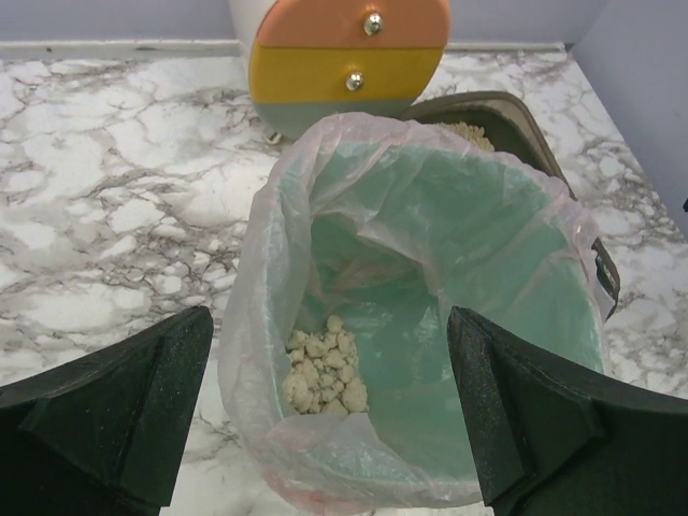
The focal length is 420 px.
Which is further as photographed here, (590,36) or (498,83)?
(590,36)

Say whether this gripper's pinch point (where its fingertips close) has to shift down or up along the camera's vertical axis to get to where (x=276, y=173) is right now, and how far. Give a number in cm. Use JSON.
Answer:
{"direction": "up", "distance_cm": 7.3}

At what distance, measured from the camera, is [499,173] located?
0.31 meters

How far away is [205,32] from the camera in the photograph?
616 millimetres

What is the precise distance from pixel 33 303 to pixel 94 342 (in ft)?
0.24

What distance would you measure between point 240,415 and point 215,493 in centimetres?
25.7

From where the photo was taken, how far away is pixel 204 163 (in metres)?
0.54

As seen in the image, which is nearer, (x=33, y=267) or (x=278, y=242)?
(x=278, y=242)

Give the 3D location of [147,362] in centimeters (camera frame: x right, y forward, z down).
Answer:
(-4.8, 10.0, 2.4)

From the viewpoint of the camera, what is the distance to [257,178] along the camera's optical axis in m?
0.55

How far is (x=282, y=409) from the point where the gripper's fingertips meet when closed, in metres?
0.08

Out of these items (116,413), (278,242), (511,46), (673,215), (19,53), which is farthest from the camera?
(511,46)

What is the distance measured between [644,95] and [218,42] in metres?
0.75

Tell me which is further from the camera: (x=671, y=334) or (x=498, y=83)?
(x=498, y=83)

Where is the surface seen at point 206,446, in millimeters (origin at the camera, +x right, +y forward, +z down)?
(-140, 416, 182)

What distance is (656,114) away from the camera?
751 mm

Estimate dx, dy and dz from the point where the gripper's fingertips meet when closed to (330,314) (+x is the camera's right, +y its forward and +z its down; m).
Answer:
(-0.013, 0.328, 0.039)

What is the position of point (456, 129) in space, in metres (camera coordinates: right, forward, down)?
(0.162, 0.627, -0.199)

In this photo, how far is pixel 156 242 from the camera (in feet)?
1.59

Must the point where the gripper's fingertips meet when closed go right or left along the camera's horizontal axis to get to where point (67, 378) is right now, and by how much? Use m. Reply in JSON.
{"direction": "left", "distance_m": 0.049}

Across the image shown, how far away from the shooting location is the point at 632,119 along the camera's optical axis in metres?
0.79

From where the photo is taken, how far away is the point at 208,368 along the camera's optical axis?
0.44 metres

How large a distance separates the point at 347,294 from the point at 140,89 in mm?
398

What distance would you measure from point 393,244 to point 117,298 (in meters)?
0.31

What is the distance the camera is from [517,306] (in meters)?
0.33

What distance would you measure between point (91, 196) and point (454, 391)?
45.1cm

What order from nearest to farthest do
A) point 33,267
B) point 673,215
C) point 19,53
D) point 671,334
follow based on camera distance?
point 33,267
point 19,53
point 671,334
point 673,215
